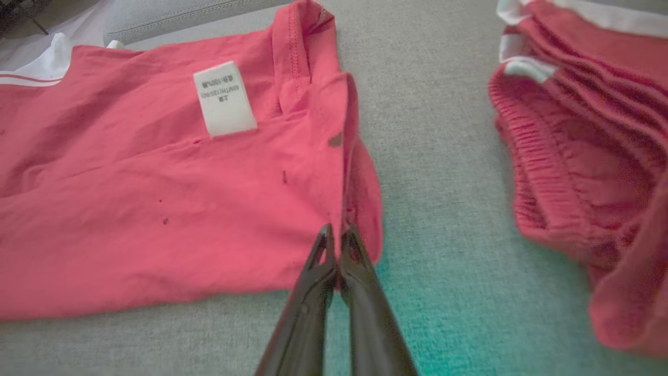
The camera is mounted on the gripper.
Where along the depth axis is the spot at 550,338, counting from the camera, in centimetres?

Around 10.2 centimetres.

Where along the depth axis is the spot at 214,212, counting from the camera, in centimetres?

It's 13.7 centimetres away.

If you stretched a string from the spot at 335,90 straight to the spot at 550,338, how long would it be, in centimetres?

Just about 14.2 centimetres.

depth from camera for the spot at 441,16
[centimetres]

Around 22.1 centimetres.

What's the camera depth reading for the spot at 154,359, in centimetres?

Approximately 12.1 centimetres.

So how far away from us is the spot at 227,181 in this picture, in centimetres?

Roughly 13.9 centimetres.

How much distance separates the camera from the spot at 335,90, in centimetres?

Maybe 12.6 centimetres.

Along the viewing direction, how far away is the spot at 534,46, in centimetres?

Somewhere near 10.6 centimetres.

